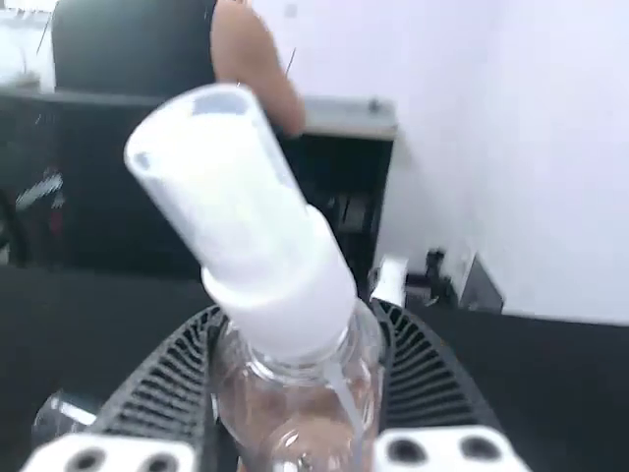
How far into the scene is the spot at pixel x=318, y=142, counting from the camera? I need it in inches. About 65.2 inches.
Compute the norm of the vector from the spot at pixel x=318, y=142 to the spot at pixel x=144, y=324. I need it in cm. Roughly 131.3 centimetres.
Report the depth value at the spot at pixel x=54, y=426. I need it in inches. It's 12.8 inches away.
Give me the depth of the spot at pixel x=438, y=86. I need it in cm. 145.2 centimetres, roughly.
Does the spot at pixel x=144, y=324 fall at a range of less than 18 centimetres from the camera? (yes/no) no
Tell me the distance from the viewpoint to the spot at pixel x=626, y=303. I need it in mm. 686 millimetres, roughly.
